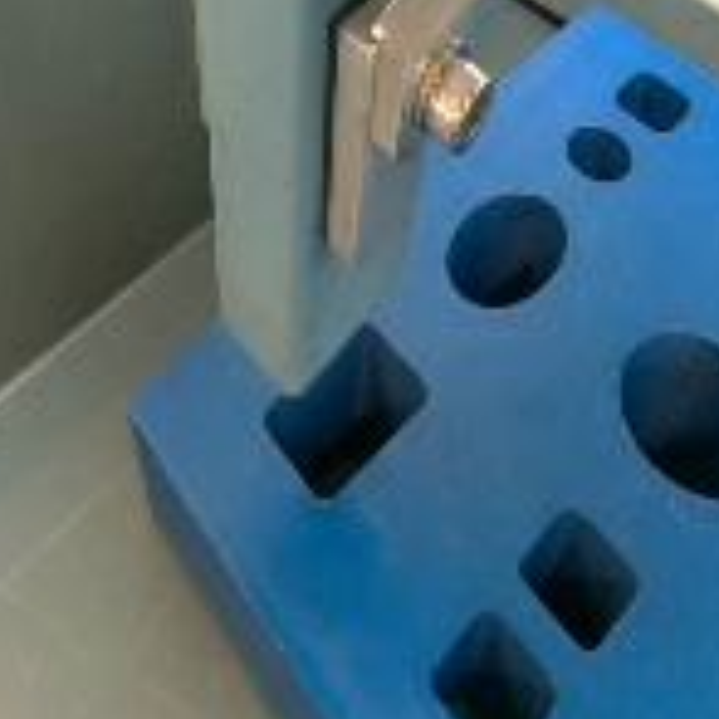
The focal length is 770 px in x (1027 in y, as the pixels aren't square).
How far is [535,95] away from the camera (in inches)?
11.47

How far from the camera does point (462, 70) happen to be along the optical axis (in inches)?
4.44

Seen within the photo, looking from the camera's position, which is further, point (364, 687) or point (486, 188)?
point (486, 188)

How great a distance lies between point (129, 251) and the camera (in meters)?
0.30

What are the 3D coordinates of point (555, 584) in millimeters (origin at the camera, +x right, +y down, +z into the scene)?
(55, 48, 228)

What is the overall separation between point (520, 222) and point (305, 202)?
15.1cm

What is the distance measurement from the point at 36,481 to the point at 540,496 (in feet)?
0.55

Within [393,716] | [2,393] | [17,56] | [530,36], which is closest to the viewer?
[393,716]

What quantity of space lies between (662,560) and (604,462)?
0.078 feet

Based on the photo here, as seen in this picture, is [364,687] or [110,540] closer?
[364,687]

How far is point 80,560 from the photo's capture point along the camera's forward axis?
249 millimetres

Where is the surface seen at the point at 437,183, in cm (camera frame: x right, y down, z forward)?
(2.7, -4.6, 26.7)

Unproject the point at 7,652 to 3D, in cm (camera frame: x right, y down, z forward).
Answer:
(-11.1, 7.0, 23.3)

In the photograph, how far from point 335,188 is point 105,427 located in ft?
0.56

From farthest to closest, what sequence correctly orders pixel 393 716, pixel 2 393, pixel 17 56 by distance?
1. pixel 2 393
2. pixel 17 56
3. pixel 393 716

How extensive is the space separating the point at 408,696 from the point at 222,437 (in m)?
0.07

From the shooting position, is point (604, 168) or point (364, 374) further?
point (604, 168)

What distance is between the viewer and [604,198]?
0.875ft

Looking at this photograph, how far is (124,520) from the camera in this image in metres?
0.26

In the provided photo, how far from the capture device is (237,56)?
0.12 metres

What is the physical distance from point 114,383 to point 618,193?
0.19 meters

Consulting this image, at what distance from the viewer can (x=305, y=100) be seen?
12.0 centimetres

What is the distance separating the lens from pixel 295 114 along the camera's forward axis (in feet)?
0.40
